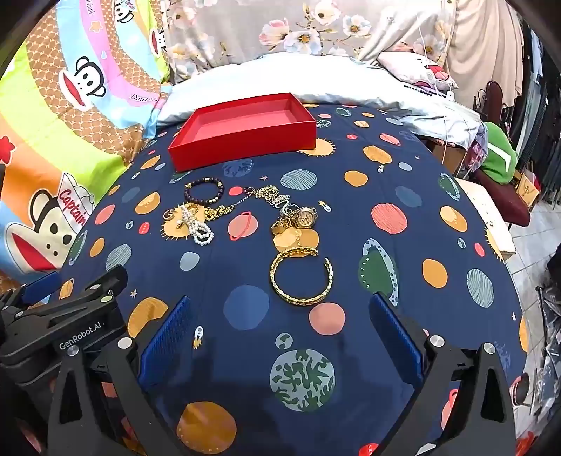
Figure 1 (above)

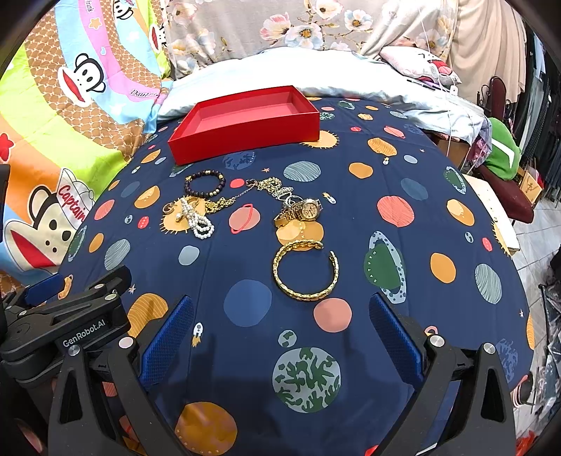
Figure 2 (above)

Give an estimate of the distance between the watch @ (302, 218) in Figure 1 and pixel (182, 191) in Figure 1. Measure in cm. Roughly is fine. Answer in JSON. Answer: {"answer_cm": 19}
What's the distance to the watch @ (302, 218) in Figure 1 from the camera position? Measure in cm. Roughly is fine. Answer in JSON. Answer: {"answer_cm": 23}
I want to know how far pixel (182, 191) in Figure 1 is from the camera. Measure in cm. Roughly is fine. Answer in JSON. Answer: {"answer_cm": 30}
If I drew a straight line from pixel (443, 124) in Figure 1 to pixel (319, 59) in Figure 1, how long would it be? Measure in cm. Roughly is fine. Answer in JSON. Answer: {"answer_cm": 82}
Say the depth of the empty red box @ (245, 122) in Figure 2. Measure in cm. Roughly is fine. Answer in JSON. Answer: {"answer_cm": 29}
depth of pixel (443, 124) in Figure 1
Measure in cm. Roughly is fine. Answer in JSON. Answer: {"answer_cm": 49}
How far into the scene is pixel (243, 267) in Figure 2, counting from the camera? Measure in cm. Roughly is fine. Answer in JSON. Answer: {"answer_cm": 20}
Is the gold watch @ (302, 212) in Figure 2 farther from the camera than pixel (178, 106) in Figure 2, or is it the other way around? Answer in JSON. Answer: {"answer": "pixel (178, 106) in Figure 2"}
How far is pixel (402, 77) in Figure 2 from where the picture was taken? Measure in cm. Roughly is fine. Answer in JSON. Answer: {"answer_cm": 68}
